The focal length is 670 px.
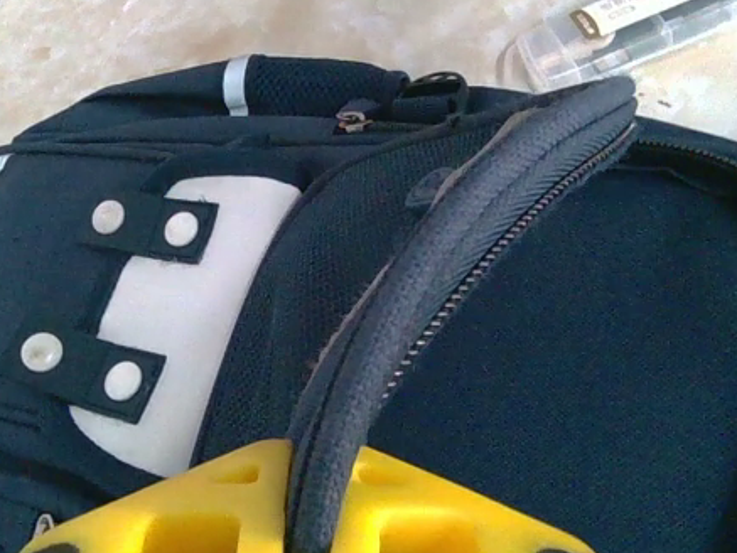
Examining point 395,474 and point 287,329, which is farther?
point 287,329

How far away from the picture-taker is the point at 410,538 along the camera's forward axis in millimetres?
75

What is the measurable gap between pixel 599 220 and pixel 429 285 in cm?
12.0

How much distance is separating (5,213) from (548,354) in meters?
0.229

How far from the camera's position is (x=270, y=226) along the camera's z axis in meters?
0.239

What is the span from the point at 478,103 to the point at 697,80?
0.433 feet

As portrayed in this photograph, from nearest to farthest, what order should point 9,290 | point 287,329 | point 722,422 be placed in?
1. point 722,422
2. point 287,329
3. point 9,290

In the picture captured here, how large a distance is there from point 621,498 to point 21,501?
0.187m

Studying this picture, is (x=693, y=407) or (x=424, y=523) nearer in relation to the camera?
(x=424, y=523)

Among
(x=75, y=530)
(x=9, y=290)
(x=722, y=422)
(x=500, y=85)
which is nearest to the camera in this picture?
(x=75, y=530)

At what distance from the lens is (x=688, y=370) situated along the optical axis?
0.164m

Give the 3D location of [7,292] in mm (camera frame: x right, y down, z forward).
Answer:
(-144, 7, 252)

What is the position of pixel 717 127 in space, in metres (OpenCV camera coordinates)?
(0.160, -0.069, 0.318)

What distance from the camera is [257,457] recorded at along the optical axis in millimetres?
85

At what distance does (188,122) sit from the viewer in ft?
0.939

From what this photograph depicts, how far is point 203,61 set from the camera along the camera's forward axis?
41.0 centimetres

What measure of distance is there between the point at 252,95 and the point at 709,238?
207 mm

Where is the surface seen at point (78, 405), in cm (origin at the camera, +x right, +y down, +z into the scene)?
(-10.1, 4.5, 22.4)

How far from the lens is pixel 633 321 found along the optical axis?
6.78 inches

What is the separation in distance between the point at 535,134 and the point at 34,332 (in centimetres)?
21.4

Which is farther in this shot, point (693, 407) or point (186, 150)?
point (186, 150)

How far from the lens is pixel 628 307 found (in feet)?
0.571

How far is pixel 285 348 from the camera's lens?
204 millimetres
